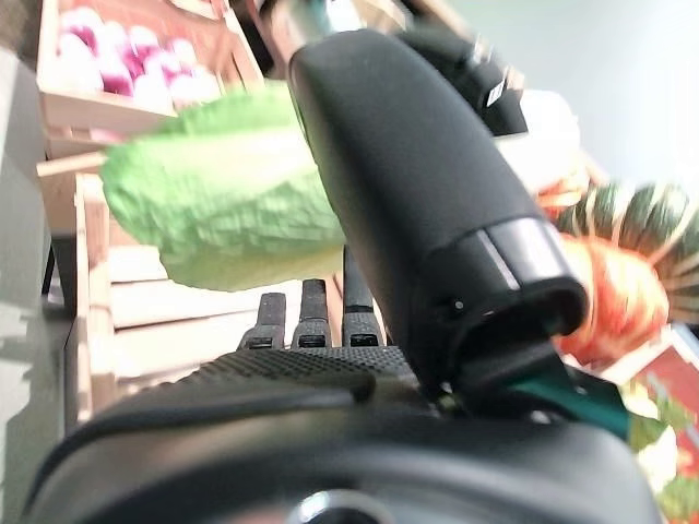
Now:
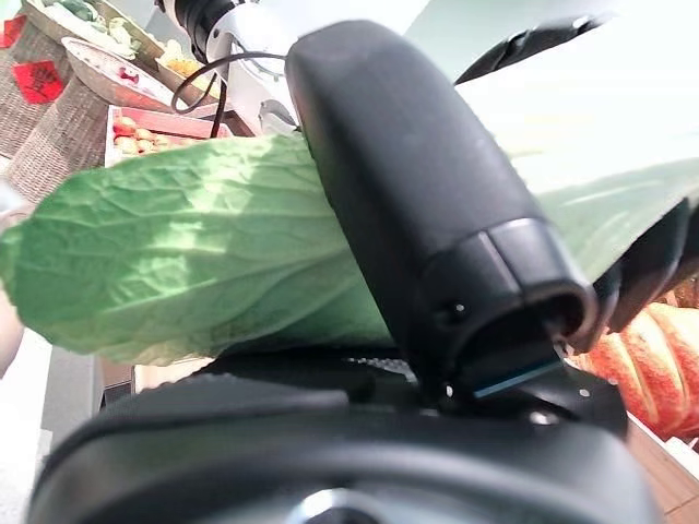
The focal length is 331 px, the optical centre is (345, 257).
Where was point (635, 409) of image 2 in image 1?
hidden
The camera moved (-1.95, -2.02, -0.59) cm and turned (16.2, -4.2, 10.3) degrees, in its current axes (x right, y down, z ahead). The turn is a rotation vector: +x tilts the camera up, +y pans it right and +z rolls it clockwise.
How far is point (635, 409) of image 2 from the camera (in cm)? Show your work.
Same point in image 1: hidden, so can't triangulate
Depth ≈ 32.1 cm
